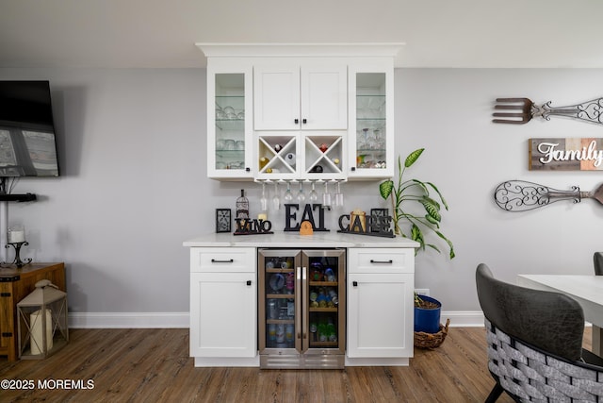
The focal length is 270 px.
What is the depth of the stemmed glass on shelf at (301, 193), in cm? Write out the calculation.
Opposite edges: (301, 180), (301, 204)
Real size ≈ 21.9 cm
Apparent size = 204 − 180 = 24 px
Depth = focal length × real size ÷ apparent size = 270 × 21.9 ÷ 24 = 246.4 cm
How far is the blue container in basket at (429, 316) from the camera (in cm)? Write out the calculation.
Opposite edges: (427, 296), (427, 333)
Real size ≈ 32.4 cm
Apparent size = 333 − 296 = 37 px
Depth = focal length × real size ÷ apparent size = 270 × 32.4 ÷ 37 = 236.4 cm
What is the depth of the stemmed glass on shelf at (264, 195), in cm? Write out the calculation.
Opposite edges: (262, 182), (265, 211)
Real size ≈ 28.7 cm
Apparent size = √((265 − 262)² + (211 − 182)²) = 29 px
Depth = focal length × real size ÷ apparent size = 270 × 28.7 ÷ 29 = 267.2 cm
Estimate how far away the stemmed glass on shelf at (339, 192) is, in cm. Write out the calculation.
Opposite edges: (339, 181), (338, 207)
Real size ≈ 24.1 cm
Apparent size = √((339 − 338)² + (207 − 181)²) = 26 px
Depth = focal length × real size ÷ apparent size = 270 × 24.1 ÷ 26 = 250.3 cm
